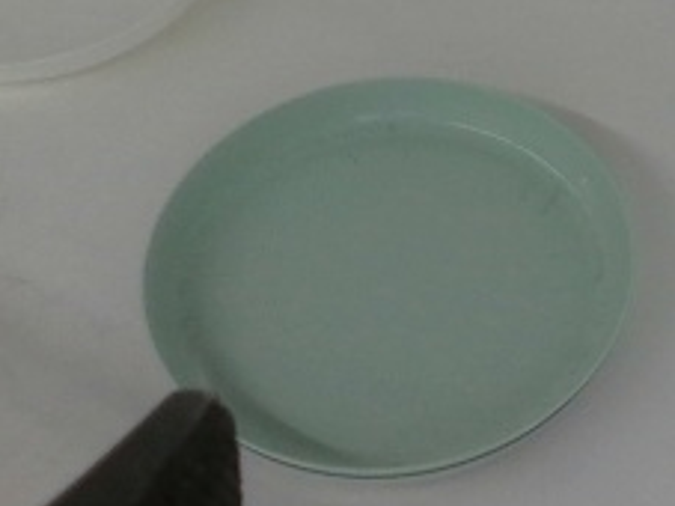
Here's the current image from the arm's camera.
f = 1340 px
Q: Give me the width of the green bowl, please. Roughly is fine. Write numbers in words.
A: one hundred eighty-three millimetres
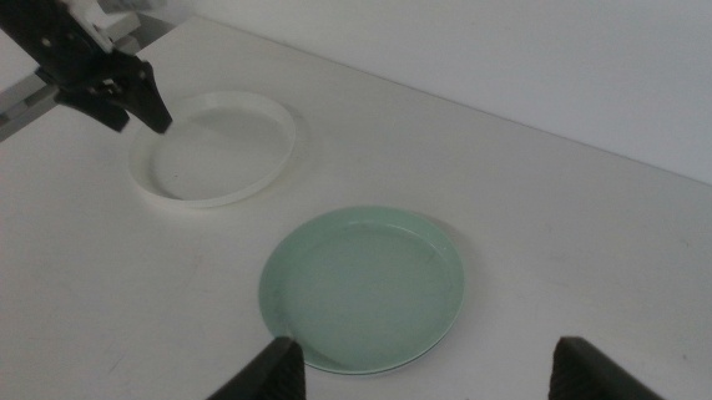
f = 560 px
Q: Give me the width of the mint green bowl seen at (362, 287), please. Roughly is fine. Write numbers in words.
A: one hundred eighty-four millimetres
